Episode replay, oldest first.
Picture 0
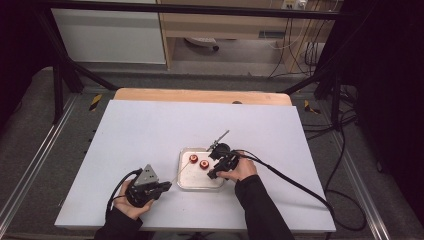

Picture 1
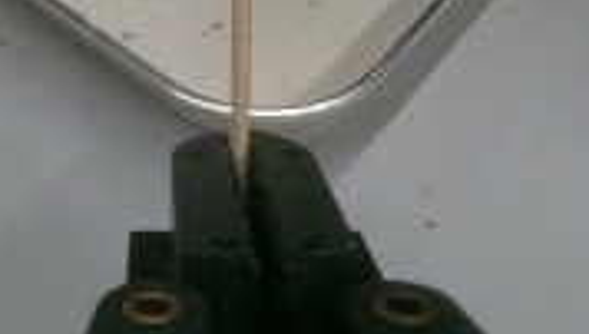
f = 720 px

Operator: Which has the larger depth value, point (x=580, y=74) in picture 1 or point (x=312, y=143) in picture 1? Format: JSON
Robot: {"estimate": "point (x=580, y=74) in picture 1"}
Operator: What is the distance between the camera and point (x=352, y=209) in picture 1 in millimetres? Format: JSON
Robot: {"estimate_mm": 148}
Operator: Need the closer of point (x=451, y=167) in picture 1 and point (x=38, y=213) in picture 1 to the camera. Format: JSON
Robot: {"estimate": "point (x=38, y=213) in picture 1"}
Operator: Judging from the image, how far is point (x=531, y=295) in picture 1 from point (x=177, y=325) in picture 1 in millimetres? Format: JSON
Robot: {"estimate_mm": 98}
